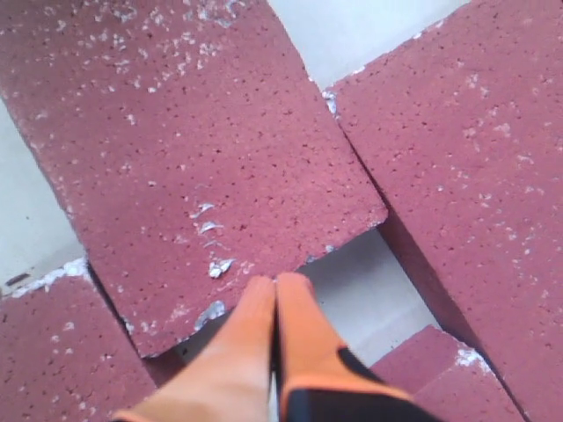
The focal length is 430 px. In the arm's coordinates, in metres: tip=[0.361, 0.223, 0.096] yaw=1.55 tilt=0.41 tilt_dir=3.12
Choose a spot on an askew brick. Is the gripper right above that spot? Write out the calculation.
Askew brick: pixel (190, 149)
Spot straight below the gripper: (276, 275)
Gap right in the image ≈ -0.037 m
Gap up in the image ≈ 0.052 m
Image right, in the arm's axes = (cos(yaw), sin(yaw)) = (cos(1.55), sin(1.55)) = (0.021, 1.000)
Image up, in the arm's axes = (-sin(yaw), cos(yaw)) = (-1.000, 0.021)
Move = gap right × image right + gap up × image up = -0.037 × (0.021, 1.000) + 0.052 × (-1.000, 0.021) = (-0.053, -0.036) m
Goal = tip + move = (0.361, 0.223) + (-0.053, -0.036) = (0.308, 0.187) m
Length of the move = √((-0.053)² + (-0.036)²) = 0.064 m
Lined up (within 0.02 m)? 0.064 ≥ 0.02, so no
